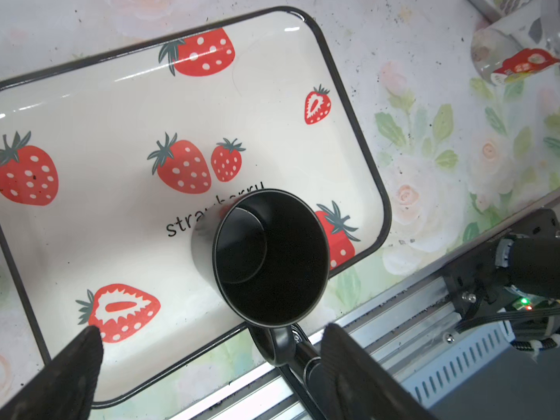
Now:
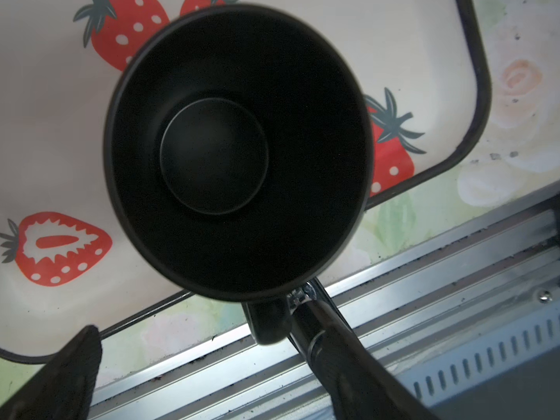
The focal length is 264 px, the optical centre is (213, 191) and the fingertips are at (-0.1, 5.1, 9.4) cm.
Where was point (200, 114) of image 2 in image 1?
[225, 219]
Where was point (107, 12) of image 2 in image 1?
[168, 155]
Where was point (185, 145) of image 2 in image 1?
[216, 239]
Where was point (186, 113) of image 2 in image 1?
[217, 218]
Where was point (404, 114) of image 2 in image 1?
[345, 216]
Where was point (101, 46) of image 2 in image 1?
[162, 174]
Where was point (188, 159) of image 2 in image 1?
[218, 248]
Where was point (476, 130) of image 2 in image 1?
[387, 226]
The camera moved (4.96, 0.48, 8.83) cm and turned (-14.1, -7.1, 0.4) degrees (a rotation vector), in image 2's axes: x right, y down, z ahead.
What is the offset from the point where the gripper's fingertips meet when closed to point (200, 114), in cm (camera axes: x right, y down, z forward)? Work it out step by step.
Same point in image 1: (225, 219)
Lens distortion: small
Corrected for the turn = (225, 219) rotated by (14.1, 7.1, -0.4) degrees = (258, 153)
Parallax in x = 258 − 200 = 58 px
Pixels from centre = 258 − 213 = 45 px
Depth = (focal length × move right − pixels from centre × move ahead) / parallax = (264 × 4.96 − 45 × 8.83) / 58 = (1309.44 − 397.35) / 58 = 912.09 / 58 = 15.7 cm
Right of the camera ≈ -0.8 cm
Down from the camera ≈ -4.3 cm
Offset = (right, down, depth) − fingertips = (-0.8, -4.3, 15.7) − (-0.1, 5.1, 9.4) = (-0.7, -9.4, 6.3) cm
If I closed now, would that point be between the fingertips? no
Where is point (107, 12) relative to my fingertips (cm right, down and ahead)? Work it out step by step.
Same point in image 1: (168, 155)
Lens distortion: small
Corrected for the turn = (168, 155) rotated by (14.1, 7.1, -0.4) degrees = (199, 86)
Parallax in x = 199 − 107 = 92 px
Pixels from centre = 199 − 213 = -14 px
Depth = (focal length × move right − pixels from centre × move ahead) / parallax = (264 × 4.96 − (-14) × 8.83) / 92 = (1309.44 − (-123.62)) / 92 = 1433.06 / 92 = 15.6 cm
Right of the camera ≈ -6.2 cm
Down from the camera ≈ -9.9 cm
Offset = (right, down, depth) − fingertips = (-6.2, -9.9, 15.6) − (-0.1, 5.1, 9.4) = (-6.1, -15.0, 6.2) cm
If I closed now, would that point be between the fingertips? no
